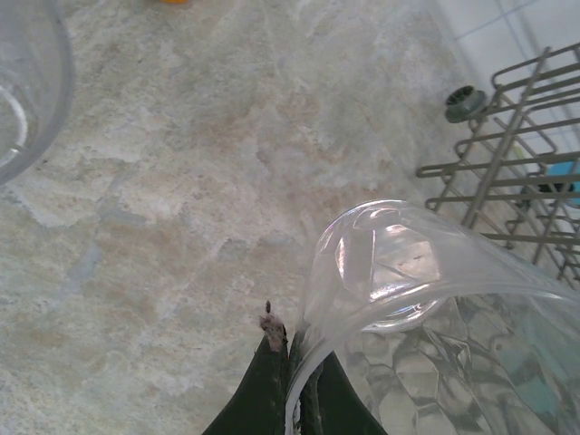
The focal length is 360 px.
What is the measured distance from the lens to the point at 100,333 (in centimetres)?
18.6

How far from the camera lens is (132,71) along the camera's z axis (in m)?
0.20

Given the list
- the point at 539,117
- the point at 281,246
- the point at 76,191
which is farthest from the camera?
the point at 539,117

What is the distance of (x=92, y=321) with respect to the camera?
185 millimetres

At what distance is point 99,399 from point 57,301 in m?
0.06

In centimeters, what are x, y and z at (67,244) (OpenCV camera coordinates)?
(-11.3, 1.3, 17.9)

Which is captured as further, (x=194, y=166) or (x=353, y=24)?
(x=353, y=24)

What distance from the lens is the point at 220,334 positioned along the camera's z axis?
22.1cm

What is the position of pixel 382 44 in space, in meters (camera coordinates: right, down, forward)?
(0.079, -0.146, 0.296)

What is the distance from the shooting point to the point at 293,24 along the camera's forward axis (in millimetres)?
250

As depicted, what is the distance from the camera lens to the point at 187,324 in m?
0.21

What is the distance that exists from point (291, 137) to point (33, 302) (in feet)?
0.58

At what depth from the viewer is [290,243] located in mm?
248

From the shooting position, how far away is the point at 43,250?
17.3 centimetres

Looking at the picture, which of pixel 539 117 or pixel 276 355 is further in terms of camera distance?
pixel 539 117

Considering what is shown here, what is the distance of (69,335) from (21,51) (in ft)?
0.46

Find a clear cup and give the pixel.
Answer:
(408,272)
